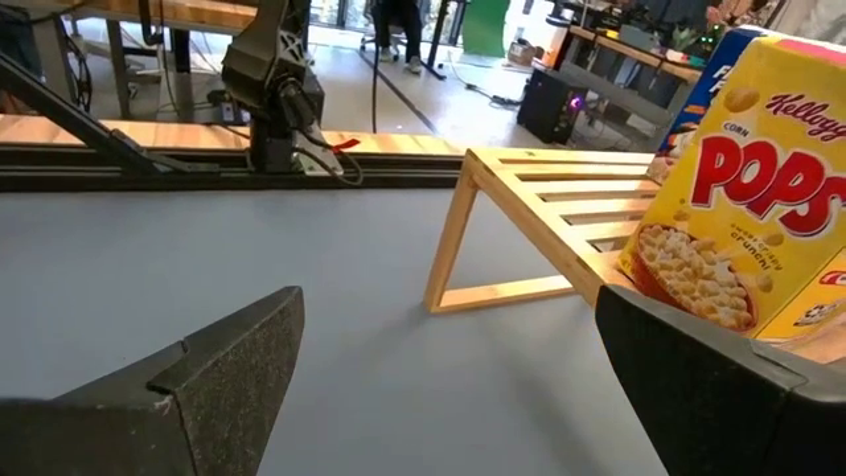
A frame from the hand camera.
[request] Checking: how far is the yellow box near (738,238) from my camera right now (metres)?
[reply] Approximately 0.175 m.
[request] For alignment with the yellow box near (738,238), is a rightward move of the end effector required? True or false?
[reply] True.
